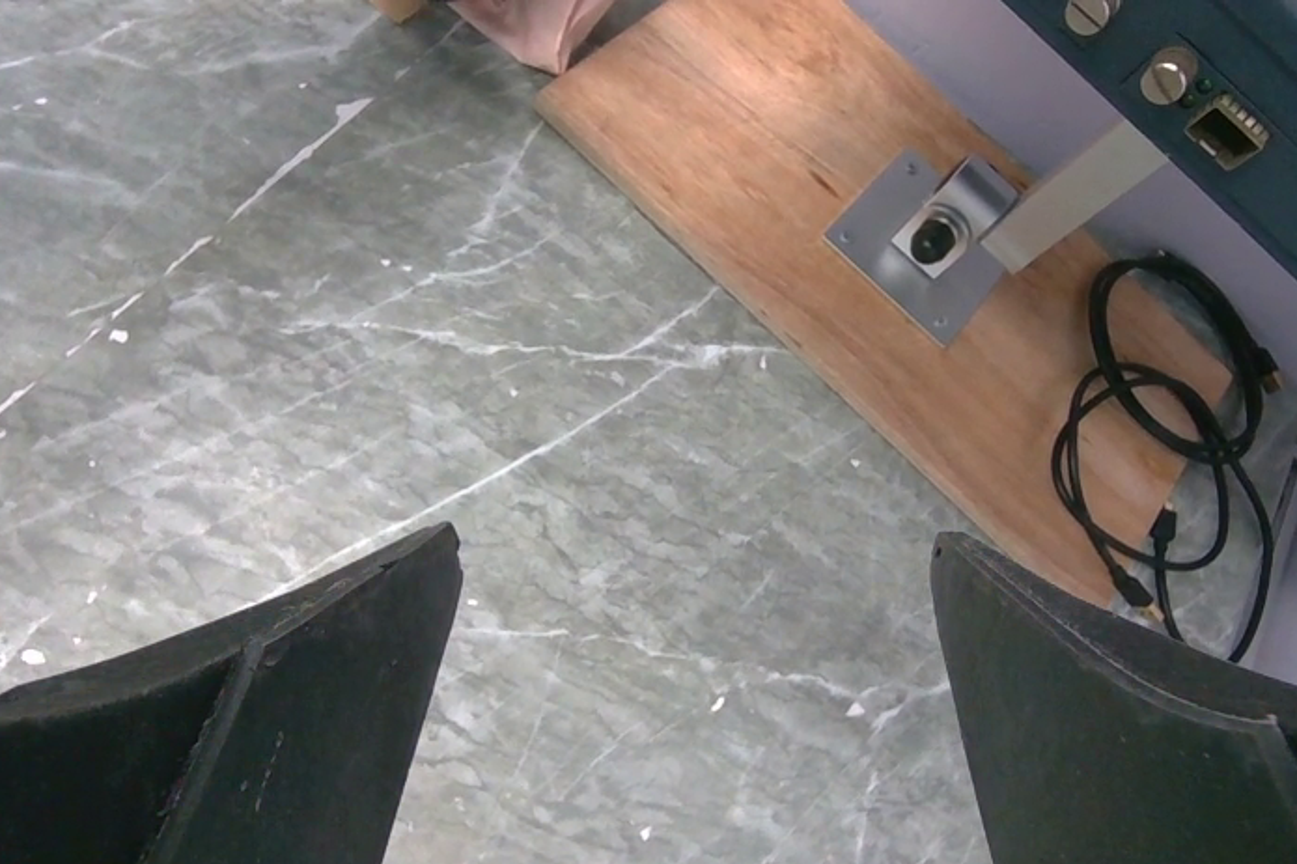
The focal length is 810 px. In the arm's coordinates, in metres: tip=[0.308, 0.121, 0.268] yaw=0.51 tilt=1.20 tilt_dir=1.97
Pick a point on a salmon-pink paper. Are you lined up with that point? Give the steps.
Salmon-pink paper: pixel (540, 38)
Going straight down, the gripper lands at: (563, 645)
Error right in the image ≈ -0.035 m
Error up in the image ≈ 0.332 m
Image right, in the arm's axes = (cos(yaw), sin(yaw)) = (cos(0.51), sin(0.51)) = (0.873, 0.488)
Image up, in the arm's axes = (-sin(yaw), cos(yaw)) = (-0.488, 0.873)
Move = error right · image right + error up · image up = -0.035 · (0.873, 0.488) + 0.332 · (-0.488, 0.873) = (-0.193, 0.273) m
New position = tip + move = (0.308, 0.121) + (-0.193, 0.273) = (0.115, 0.394) m
Distance to move = √((-0.193)² + 0.273²) = 0.334 m
Lined up (within 0.02 m)? 0.334 ≥ 0.02, so no
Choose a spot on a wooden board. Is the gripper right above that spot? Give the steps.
Wooden board: pixel (743, 111)
Going straight down, the gripper lands at: (563, 645)
Error right in the image ≈ 0.088 m
Error up in the image ≈ 0.317 m
Image right, in the arm's axes = (cos(yaw), sin(yaw)) = (cos(0.51), sin(0.51)) = (0.873, 0.488)
Image up, in the arm's axes = (-sin(yaw), cos(yaw)) = (-0.488, 0.873)
Move = error right · image right + error up · image up = 0.088 · (0.873, 0.488) + 0.317 · (-0.488, 0.873) = (-0.078, 0.320) m
New position = tip + move = (0.308, 0.121) + (-0.078, 0.320) = (0.230, 0.441) m
Distance to move = √((-0.078)² + 0.320²) = 0.329 m
Lined up (within 0.02 m)? 0.329 ≥ 0.02, so no
